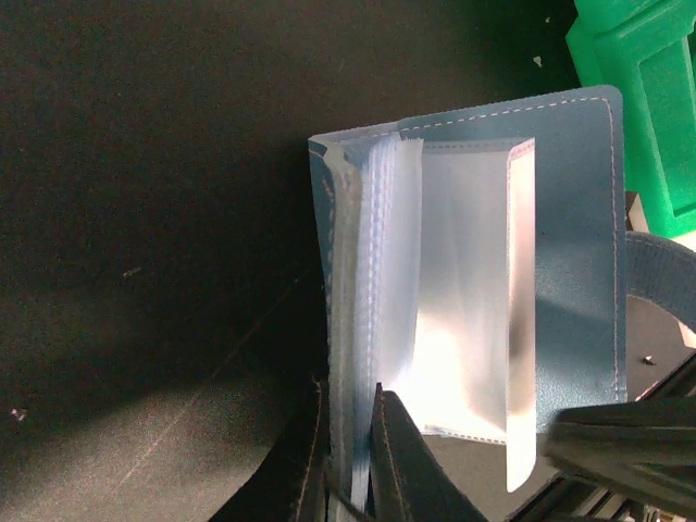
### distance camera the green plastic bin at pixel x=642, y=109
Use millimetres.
166 mm

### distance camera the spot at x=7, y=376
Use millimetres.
86 mm

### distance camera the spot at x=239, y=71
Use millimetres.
105 mm

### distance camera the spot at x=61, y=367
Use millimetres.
92 mm

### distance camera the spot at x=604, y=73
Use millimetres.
161 mm

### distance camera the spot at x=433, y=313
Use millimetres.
101 mm

